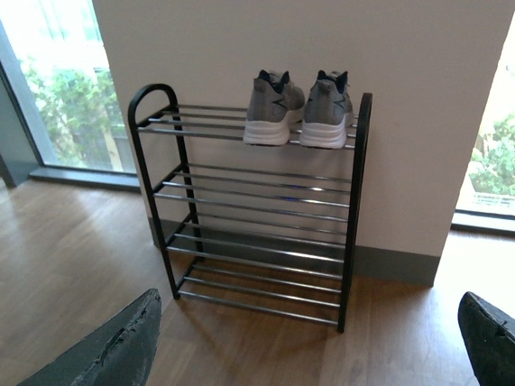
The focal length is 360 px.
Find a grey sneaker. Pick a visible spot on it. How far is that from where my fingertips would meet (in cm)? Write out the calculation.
Where the fingertips would meet: at (308, 301), depth ~ 10.0 cm
Grey sneaker: at (277, 101), depth ~ 67.0 cm
Ahead = object depth - fingertip depth = 67.0 - 10.0 = 57.0 cm
Right of the fingertips ~ -1.4 cm
Down from the fingertips ~ -24.5 cm
Total distance = sqrt(ahead**2 + right**2 + down**2) = sqrt(57.0**2 + (-1.4)**2 + (-24.5)**2) = 62.1 cm
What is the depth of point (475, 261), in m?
1.142
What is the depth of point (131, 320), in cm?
8.3
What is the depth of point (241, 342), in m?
0.896
